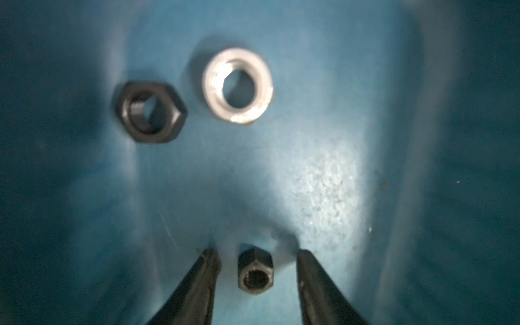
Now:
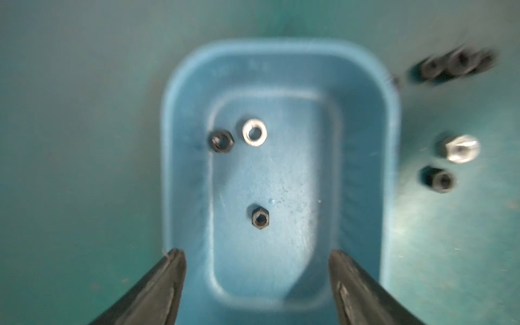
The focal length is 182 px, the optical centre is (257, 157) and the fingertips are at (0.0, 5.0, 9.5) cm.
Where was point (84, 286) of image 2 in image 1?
out of view
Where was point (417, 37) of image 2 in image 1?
out of view
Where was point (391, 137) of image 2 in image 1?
out of view
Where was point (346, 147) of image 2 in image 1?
[458, 122]
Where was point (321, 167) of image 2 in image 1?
[383, 165]
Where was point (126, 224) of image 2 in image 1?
out of view
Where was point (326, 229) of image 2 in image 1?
[375, 273]
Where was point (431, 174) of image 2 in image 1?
out of view
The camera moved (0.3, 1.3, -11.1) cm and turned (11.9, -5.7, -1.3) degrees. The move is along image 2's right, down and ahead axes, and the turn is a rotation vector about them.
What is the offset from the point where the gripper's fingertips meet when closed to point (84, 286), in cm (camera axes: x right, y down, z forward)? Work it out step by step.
In image 1: out of view, so can't triangulate
Depth by eye ≈ 21.2 cm
Right of the camera ≈ -20.1 cm
Down from the camera ≈ 14.2 cm
Offset = (right, down, depth) − fingertips = (-20.1, 14.2, 21.2) − (0.0, 5.0, 9.5) = (-20.1, 9.2, 11.7) cm
Between the fingers? no
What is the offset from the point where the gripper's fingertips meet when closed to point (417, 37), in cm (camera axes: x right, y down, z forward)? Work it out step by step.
In image 1: out of view, so can't triangulate
Depth by eye ≈ 18.0 cm
Right of the camera ≈ 16.0 cm
Down from the camera ≈ -11.2 cm
Offset = (right, down, depth) − fingertips = (16.0, -11.2, 18.0) − (0.0, 5.0, 9.5) = (16.0, -16.2, 8.5) cm
Between the fingers? no
